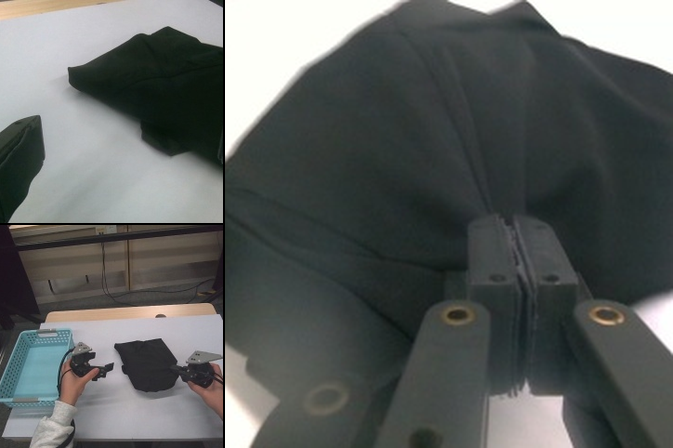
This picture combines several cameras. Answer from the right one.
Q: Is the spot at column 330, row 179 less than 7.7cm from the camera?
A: No
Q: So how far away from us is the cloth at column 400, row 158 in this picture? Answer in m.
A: That's 0.166m.
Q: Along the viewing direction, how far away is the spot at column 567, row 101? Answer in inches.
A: It's about 7.7in away.
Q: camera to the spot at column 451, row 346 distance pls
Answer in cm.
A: Maybe 6.4cm.
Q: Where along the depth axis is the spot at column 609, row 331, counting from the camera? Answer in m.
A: 0.066m from the camera.
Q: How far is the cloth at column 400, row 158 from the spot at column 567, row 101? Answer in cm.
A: Roughly 8.7cm in a straight line.
